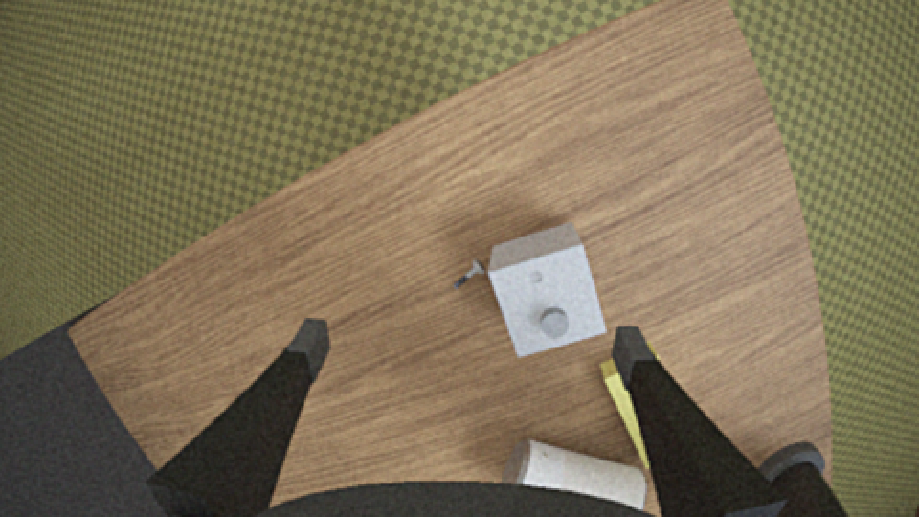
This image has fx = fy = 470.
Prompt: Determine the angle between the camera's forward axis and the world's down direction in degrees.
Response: 19

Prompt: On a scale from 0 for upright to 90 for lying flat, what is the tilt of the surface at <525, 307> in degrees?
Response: 90

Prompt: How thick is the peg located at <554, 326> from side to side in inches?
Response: 0.7

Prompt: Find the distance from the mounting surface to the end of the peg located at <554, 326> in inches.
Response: 0.4

